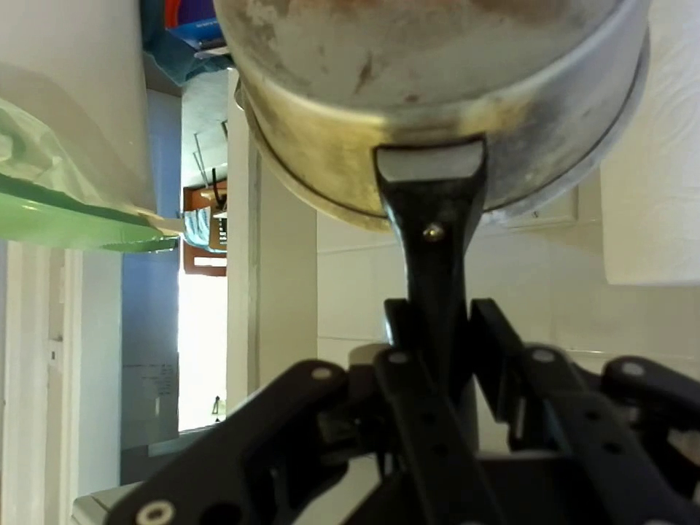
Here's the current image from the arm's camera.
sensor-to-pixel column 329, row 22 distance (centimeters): 14
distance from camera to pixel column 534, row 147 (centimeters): 15
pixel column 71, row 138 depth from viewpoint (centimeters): 36
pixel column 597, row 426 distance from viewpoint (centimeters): 9
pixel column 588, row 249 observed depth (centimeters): 47
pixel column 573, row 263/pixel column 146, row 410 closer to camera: pixel column 573, row 263
